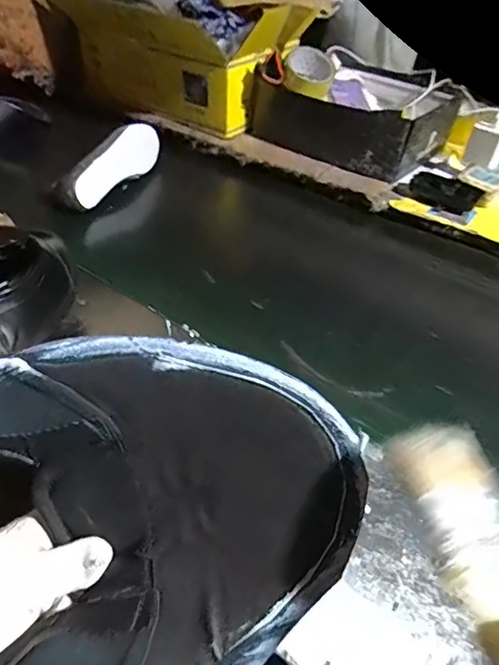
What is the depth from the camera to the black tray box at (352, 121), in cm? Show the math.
Edges: (249, 108), (449, 134)
Real span parallel to the image plane ≈ 38.2 cm
Span in pixels = √((449 − 249)² + (134 − 108)²) = 202 px
Focal length ≈ 490 px
Depth = focal length × real span / span in pixels = 490 × 38.2 / 202 = 92.7 cm
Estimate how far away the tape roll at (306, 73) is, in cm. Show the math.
Edges: (283, 63), (334, 78)
Real span parallel to the image plane ≈ 9.4 cm
Span in pixels = √((334 − 283)² + (78 − 63)²) = 53 px
Depth = focal length × real span / span in pixels = 490 × 9.4 / 53 = 86.9 cm
